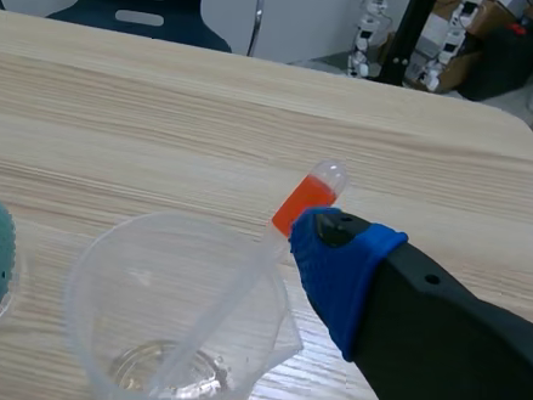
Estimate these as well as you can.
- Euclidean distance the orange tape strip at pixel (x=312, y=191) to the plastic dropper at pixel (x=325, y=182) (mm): 5
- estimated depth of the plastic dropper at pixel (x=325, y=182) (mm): 153
